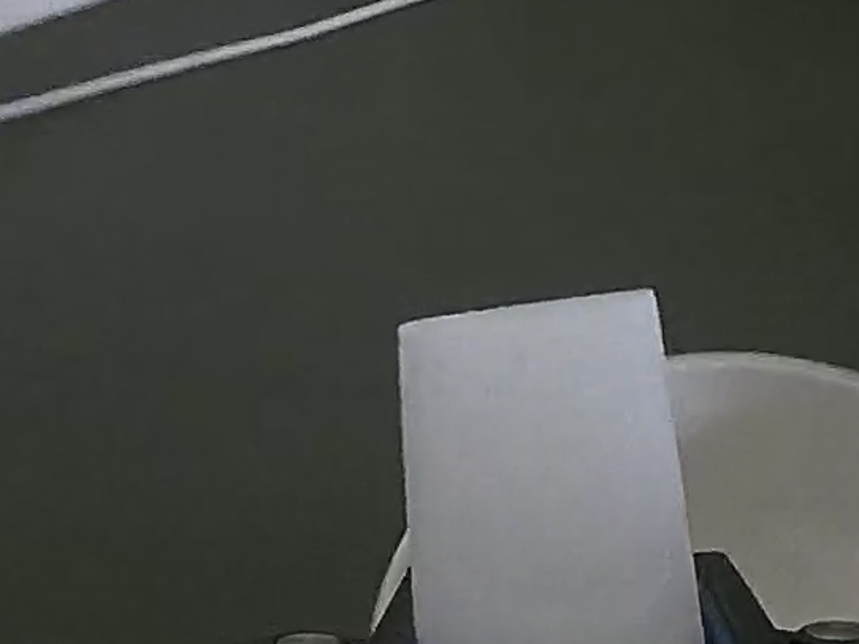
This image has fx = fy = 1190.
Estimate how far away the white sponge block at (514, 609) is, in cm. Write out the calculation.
Actual span ≈ 2.9 cm
Edges: (415, 616), (695, 597)
Span in pixels = √((695 − 415)² + (616 − 597)²) = 281 px
Depth = focal length × actual span ÷ span in pixels = 1190 × 2.9 ÷ 281 = 12.3 cm
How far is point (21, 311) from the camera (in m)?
0.30
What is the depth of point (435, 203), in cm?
32.9
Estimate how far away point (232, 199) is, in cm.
33.4
